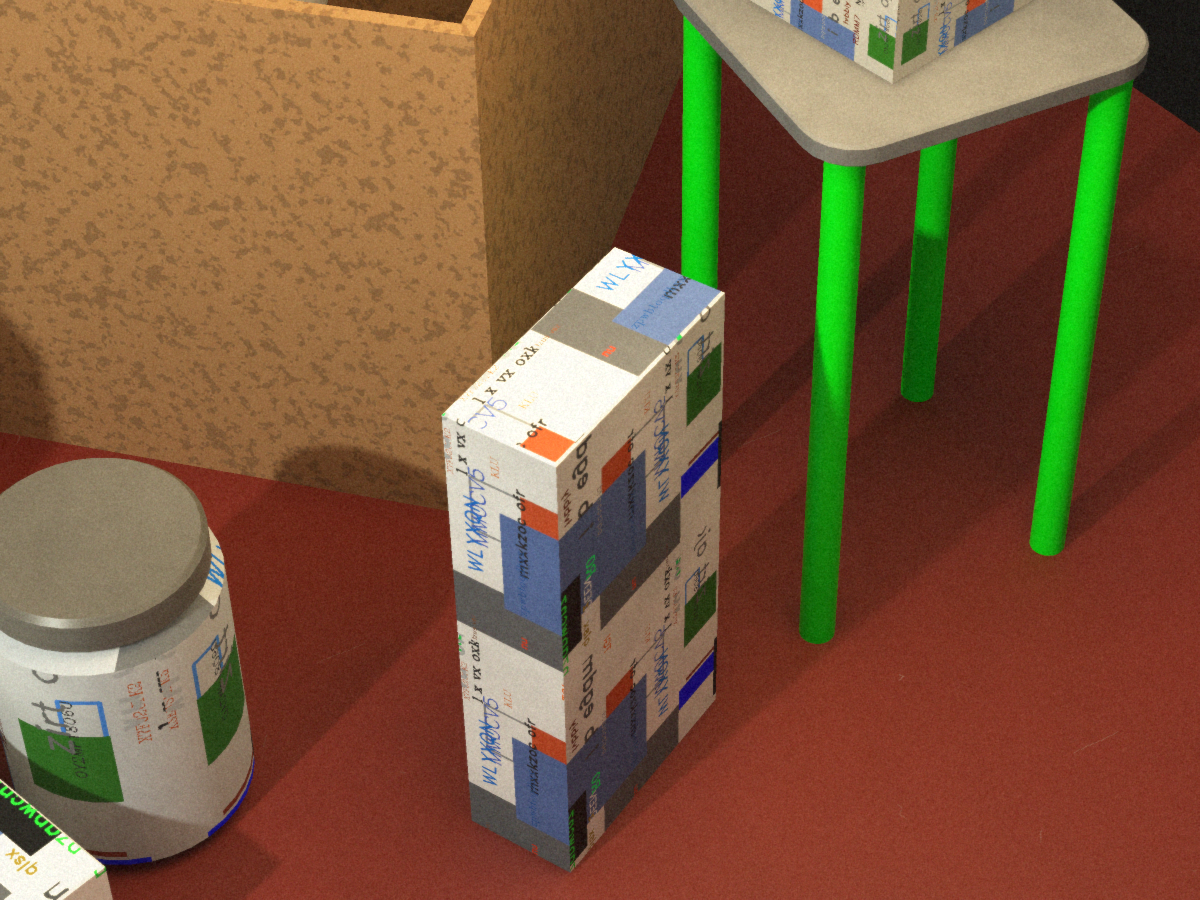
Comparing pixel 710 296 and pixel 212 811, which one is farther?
pixel 212 811

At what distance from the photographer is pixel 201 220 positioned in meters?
0.961

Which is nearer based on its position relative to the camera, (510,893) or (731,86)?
(510,893)

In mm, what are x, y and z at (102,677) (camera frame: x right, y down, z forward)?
(-154, 70, 841)

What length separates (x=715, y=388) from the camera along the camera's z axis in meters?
0.853

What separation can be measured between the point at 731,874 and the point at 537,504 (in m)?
0.180

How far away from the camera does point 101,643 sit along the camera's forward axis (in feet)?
2.740

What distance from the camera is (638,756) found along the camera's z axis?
0.918 meters

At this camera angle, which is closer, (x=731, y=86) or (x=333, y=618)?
(x=333, y=618)

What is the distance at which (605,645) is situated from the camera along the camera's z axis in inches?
33.74

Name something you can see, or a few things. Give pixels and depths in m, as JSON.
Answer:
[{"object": "box", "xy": [587, 551], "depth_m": 0.817}]

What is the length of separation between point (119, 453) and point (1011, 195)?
15.49 inches

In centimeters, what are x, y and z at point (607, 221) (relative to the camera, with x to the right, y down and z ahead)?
(0.3, -9.5, 112.7)

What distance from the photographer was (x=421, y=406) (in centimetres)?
99.6

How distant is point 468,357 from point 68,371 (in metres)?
0.165

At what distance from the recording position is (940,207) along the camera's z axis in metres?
1.004

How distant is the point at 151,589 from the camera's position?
838 mm

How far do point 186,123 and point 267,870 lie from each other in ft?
0.836
